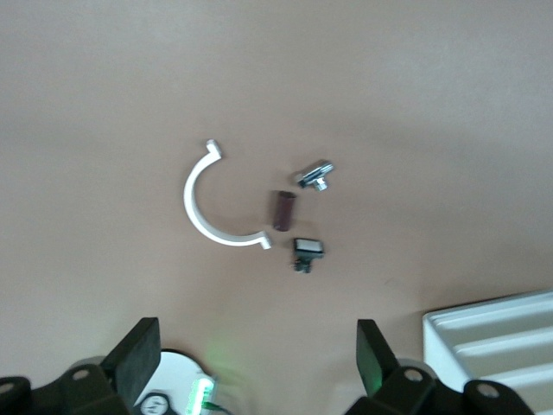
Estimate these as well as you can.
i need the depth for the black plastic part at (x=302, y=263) 585 millimeters
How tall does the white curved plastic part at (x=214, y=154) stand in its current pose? 18 millimeters
